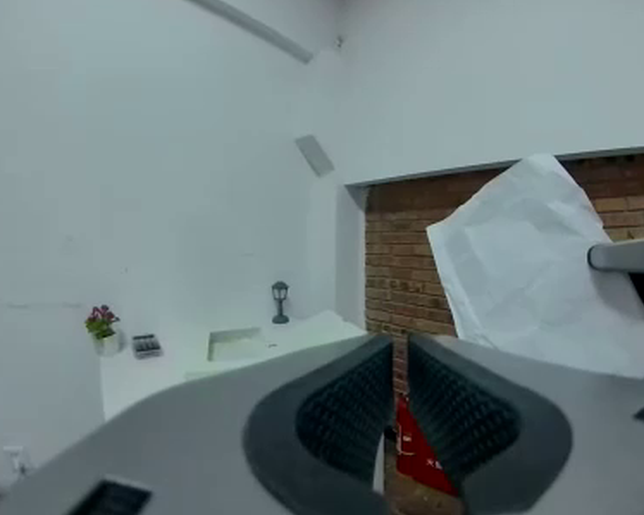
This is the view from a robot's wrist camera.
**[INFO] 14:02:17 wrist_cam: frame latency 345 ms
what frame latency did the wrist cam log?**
The wrist cam logged a frame latency of 345 ms.

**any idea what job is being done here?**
It looks like a white sheet is being held up or moved by another gripper or arm on the right, but the exact goal isn't clear.

**Along the viewing direction, how far away is the spot at pixel (305, 274), in centimeters? Just the number.**
138.8

**Any idea how far the paper @ (538, 273) is from the spot at pixel (290, 309), in centimeters? Just the number.**
120.8

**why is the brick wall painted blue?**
It isn't blue, the bricks are reddish-brown.

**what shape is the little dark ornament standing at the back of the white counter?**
It's shaped like a small lamp post with a lantern top.

**Quick sanity check: the paper @ (538, 273) more than 50cm out from the camera?**
nope

